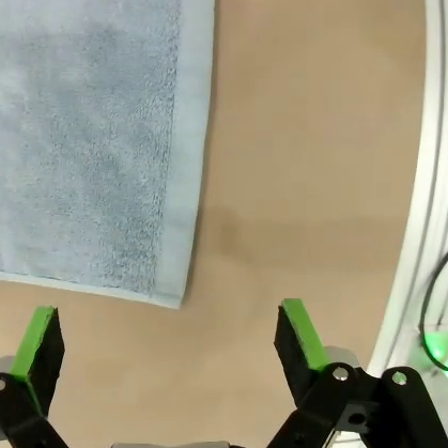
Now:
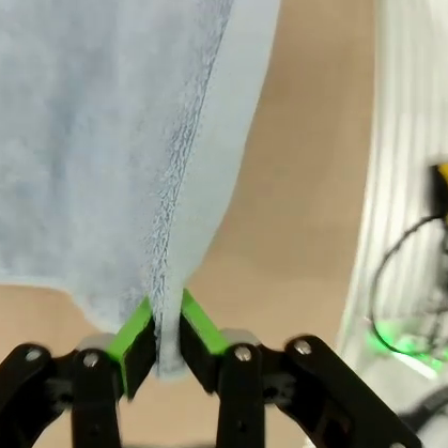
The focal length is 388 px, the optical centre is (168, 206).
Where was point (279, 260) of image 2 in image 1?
[282, 293]
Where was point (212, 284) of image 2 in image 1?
[194, 320]
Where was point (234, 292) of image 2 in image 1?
[224, 329]
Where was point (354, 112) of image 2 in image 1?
[391, 94]
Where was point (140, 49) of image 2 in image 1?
[82, 33]
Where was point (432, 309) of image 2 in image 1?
out of view
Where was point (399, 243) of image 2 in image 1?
out of view
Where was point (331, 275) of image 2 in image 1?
[354, 310]
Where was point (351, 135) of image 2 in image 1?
[387, 127]
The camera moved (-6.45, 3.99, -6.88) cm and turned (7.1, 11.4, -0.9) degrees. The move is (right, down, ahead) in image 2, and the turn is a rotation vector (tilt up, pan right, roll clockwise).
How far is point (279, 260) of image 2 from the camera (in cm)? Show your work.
Same point in image 1: (282, 293)
Lens distortion: too large to triangulate
Estimated depth ≈ 29.7 cm
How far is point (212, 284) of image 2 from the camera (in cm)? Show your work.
Same point in image 1: (194, 320)
Lens distortion: small
With the camera's turn undone = (194, 320) rotated by (-7.1, -11.4, 0.9) degrees = (113, 375)
Shift in x = 113 - 212 = -99 px
Pixels from centre = 113 - 168 = -55 px
Depth = (focal length × move right - pixels from centre × move ahead) / shift = (388 × (-6.45) - (-55) × (-6.88)) / (-99) = (-2502.6 - 378.4) / (-99) = -2881 / (-99) = 29.1 cm
